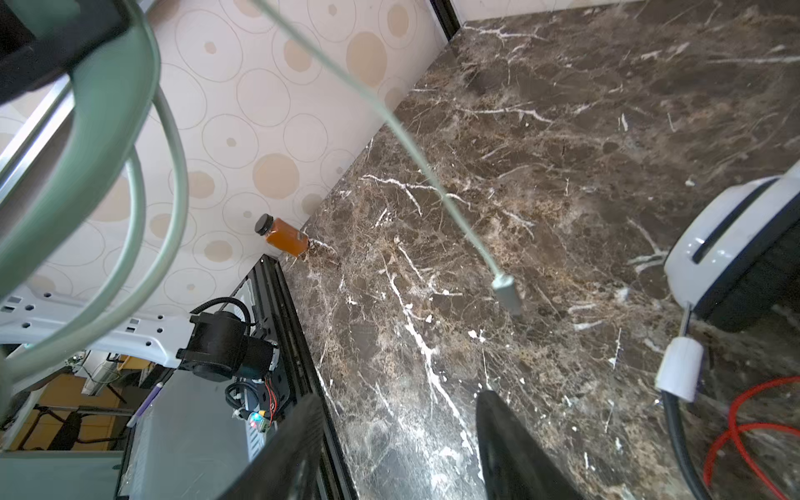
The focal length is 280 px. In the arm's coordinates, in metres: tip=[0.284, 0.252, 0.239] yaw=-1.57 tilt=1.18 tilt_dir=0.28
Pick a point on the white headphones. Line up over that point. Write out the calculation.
White headphones: pixel (727, 242)
Where the gripper would land: (540, 440)
Error right in the picture ≈ 0.150 m
Error up in the picture ≈ 0.084 m
Picture right, in the arm's axes = (cos(yaw), sin(yaw)) = (cos(-1.57), sin(-1.57)) = (0.001, -1.000)
Picture up, in the arm's axes = (-sin(yaw), cos(yaw)) = (1.000, 0.001)
Move = error right · picture right + error up · picture up = 0.150 · (0.001, -1.000) + 0.084 · (1.000, 0.001) = (0.084, -0.150) m
New position = tip + move = (0.284, 0.252) + (0.084, -0.150) = (0.368, 0.102) m
Length of the move = √(0.084² + (-0.150)²) = 0.172 m
Lined up before the move (within 0.02 m)? 0.172 ≥ 0.02, so no
